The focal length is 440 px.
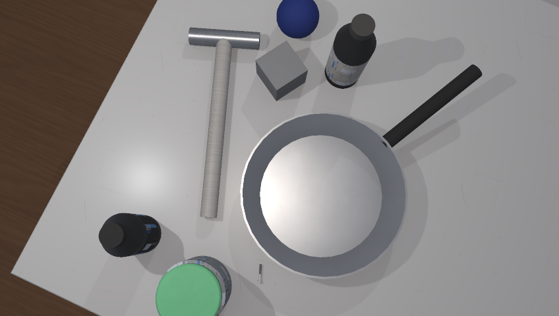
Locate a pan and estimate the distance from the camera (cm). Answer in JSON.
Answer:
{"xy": [331, 188], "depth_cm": 67.2}

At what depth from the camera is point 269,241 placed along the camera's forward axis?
63.9 centimetres

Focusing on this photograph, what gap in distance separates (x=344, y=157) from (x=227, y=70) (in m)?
0.23

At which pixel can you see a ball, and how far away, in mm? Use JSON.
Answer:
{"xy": [297, 18], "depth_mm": 654}

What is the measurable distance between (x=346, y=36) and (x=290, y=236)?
0.30 meters

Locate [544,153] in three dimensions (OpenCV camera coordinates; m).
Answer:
(0.415, -0.008, 0.691)

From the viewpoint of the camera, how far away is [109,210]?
66.5 cm

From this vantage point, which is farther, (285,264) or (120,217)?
(285,264)

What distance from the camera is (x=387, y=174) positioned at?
66.0 centimetres

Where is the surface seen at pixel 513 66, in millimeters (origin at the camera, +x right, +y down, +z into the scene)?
(379, -148, 713)

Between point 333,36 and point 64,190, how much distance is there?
485mm

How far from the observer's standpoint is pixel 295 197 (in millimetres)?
669

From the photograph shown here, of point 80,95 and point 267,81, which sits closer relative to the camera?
point 267,81

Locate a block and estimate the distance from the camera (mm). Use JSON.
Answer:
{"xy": [281, 70], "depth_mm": 647}

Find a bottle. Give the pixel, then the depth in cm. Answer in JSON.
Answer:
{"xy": [129, 234], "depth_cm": 55.2}

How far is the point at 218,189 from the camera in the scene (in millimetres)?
657

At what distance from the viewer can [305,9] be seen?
0.65 m

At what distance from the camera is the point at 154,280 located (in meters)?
0.65

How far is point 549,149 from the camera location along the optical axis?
2.271 ft

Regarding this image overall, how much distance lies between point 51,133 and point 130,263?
107.7cm
